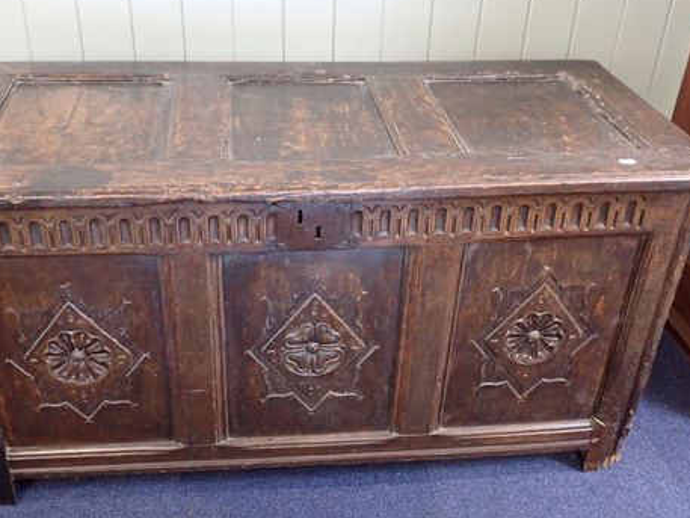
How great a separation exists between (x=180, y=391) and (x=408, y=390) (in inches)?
18.5

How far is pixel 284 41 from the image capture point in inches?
73.5

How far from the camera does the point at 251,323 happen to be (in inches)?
57.6

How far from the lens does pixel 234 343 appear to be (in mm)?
1487

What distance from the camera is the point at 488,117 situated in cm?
160

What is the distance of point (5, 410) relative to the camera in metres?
1.50

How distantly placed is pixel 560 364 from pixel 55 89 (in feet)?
4.08

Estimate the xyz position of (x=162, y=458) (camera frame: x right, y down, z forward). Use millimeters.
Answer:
(-391, 427, 1610)

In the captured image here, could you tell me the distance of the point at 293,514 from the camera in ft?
5.40

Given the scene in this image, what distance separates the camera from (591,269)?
151 centimetres

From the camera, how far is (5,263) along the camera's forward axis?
1.32 meters

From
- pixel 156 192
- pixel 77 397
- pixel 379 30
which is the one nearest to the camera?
pixel 156 192

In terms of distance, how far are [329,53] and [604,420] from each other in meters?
1.08

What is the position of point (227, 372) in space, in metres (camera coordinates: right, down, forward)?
(-0.24, 0.23, 1.52)

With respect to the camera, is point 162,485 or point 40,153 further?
point 162,485

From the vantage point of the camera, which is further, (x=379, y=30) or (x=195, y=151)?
(x=379, y=30)

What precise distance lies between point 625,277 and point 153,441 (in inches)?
40.5

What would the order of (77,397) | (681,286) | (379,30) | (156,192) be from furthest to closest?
(681,286)
(379,30)
(77,397)
(156,192)

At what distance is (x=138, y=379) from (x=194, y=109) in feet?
1.85

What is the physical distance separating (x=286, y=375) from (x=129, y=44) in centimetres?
90

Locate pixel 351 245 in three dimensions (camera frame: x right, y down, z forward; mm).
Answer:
(10, -25, 1371)

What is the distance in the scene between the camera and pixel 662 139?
1.51 m

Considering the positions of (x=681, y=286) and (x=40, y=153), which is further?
(x=681, y=286)
